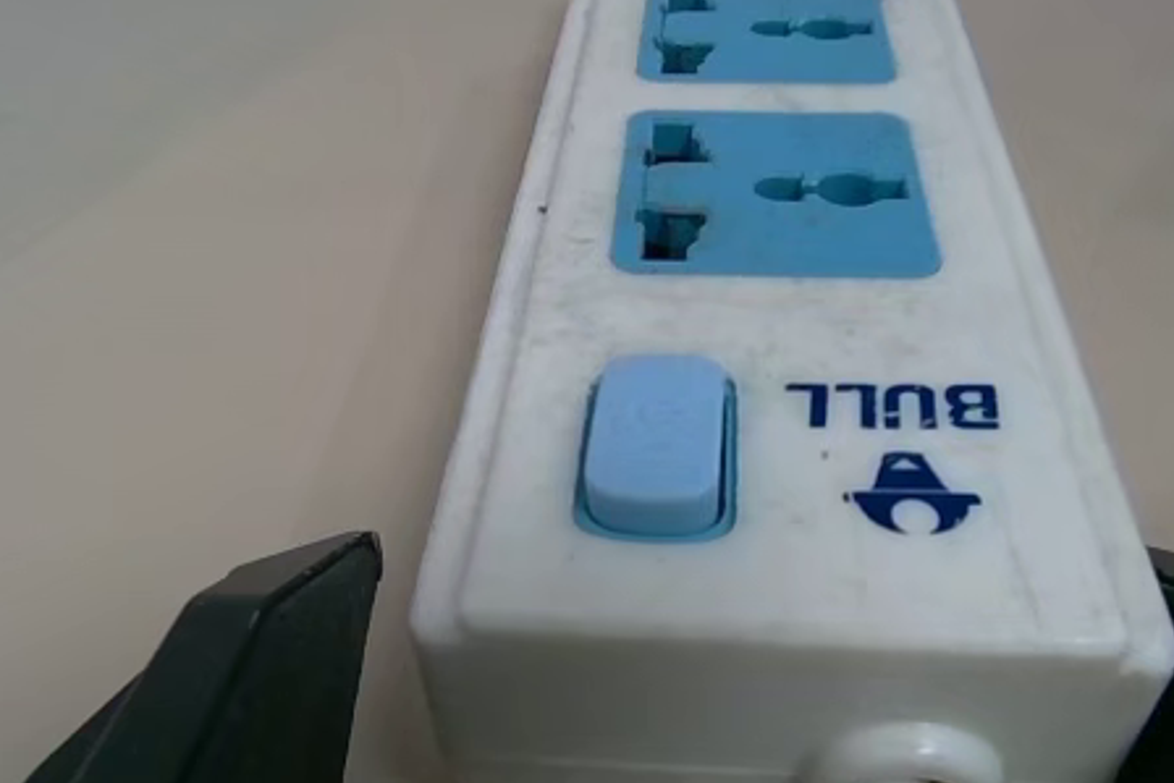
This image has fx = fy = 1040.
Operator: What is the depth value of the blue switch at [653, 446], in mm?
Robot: about 81 mm
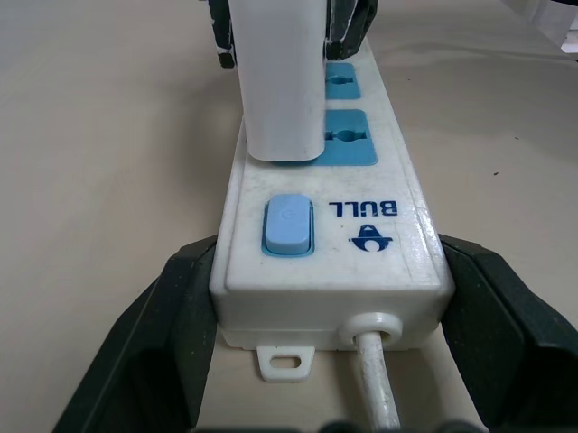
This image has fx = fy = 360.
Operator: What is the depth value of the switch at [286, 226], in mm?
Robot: about 88 mm
